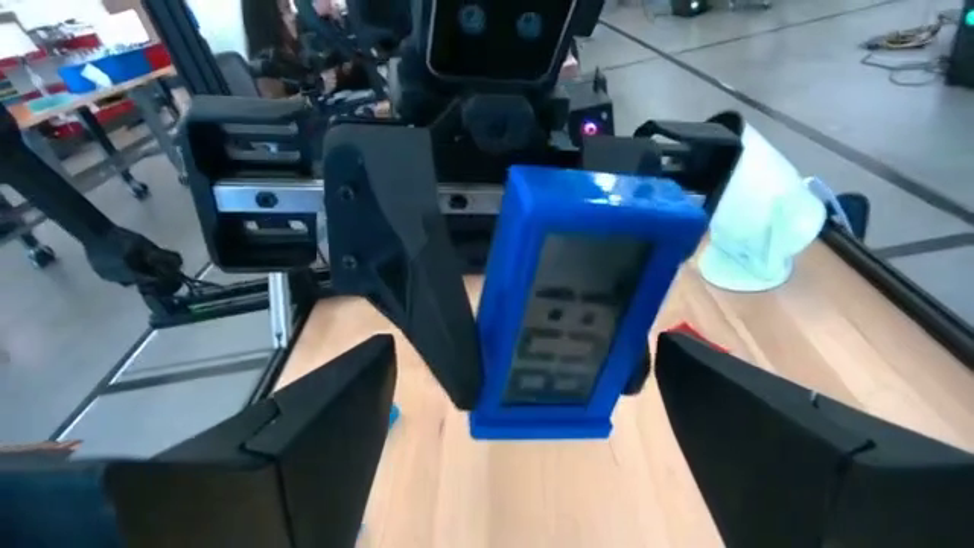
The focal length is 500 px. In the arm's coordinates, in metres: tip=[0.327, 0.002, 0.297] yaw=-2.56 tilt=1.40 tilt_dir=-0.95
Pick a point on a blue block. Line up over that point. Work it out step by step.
Blue block: at (579, 305)
Where the gripper would land: (533, 354)
Offset right in the picture ≈ 0.011 m
Offset up in the picture ≈ -0.005 m (measured parallel to the ground, though from here the point appears above the landing spot)
Picture right, in the arm's axes = (cos(yaw), sin(yaw)) = (cos(-2.56), sin(-2.56)) = (-0.836, -0.549)
Picture up, in the arm's axes = (-sin(yaw), cos(yaw)) = (0.549, -0.836)
Move = offset right × picture right + offset up × picture up = 0.011 × (-0.836, -0.549) + (-0.005) × (0.549, -0.836) = (-0.012, -0.002) m
New position = tip + move = (0.327, 0.002) + (-0.012, -0.002) = (0.315, 0.000) m
Distance to move = √((-0.012)² + (-0.002)²) = 0.012 m
Already lined up (within 0.02 m)? 0.012 < 0.02, so yes
